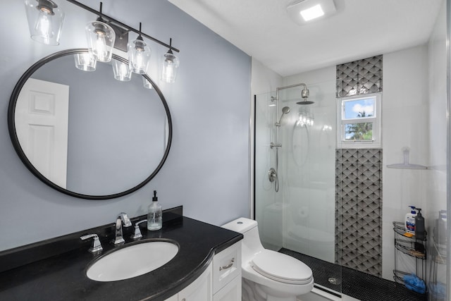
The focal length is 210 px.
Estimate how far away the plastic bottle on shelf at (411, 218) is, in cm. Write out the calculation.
Opposite edges: (412, 205), (409, 232)
Real size ≈ 26.3 cm
Size in pixels = √((412 − 409)² + (232 − 205)²) = 27 px
Distance = focal length × real size / size in pixels = 210 × 26.3 / 27 = 204.6 cm
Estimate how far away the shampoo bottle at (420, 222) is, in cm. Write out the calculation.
Opposite edges: (420, 208), (420, 240)
Real size ≈ 30.0 cm
Size in pixels = 240 − 208 = 32 px
Distance = focal length × real size / size in pixels = 210 × 30.0 / 32 = 196.9 cm
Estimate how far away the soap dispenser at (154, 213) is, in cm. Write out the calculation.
Opposite edges: (154, 190), (154, 230)
Real size ≈ 25.8 cm
Size in pixels = 230 − 190 = 40 px
Distance = focal length × real size / size in pixels = 210 × 25.8 / 40 = 135.4 cm
